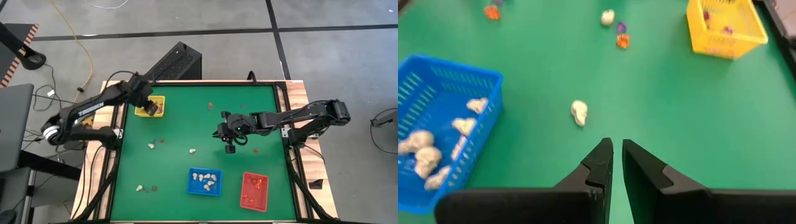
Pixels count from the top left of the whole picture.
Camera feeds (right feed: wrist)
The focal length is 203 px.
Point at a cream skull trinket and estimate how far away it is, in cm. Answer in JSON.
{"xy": [579, 113], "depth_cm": 26.9}
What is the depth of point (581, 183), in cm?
6.1
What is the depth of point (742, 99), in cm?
34.3
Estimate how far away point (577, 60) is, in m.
0.335
